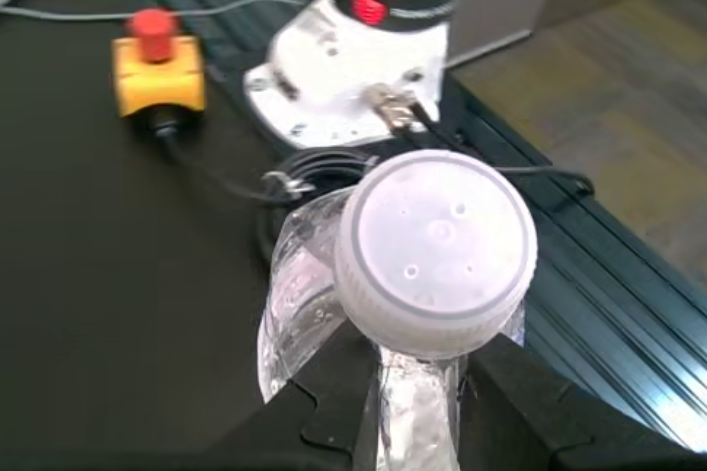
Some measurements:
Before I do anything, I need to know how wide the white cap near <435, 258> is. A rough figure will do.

Approx. 28 mm

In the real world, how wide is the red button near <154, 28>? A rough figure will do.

Approx. 38 mm

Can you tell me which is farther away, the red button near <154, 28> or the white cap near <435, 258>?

The red button

